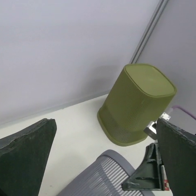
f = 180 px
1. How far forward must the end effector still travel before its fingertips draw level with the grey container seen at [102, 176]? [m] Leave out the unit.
0.054
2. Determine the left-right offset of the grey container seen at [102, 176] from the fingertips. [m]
0.009 to the left
